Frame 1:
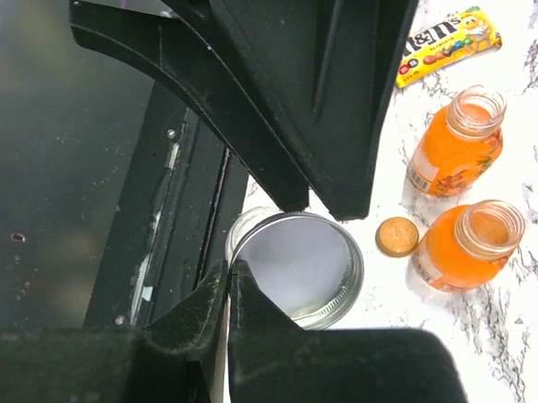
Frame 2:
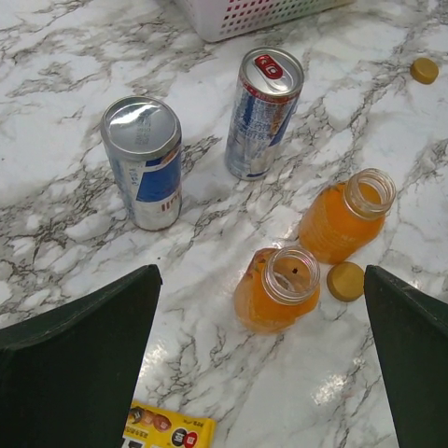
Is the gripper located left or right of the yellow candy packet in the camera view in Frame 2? right
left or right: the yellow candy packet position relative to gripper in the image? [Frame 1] right
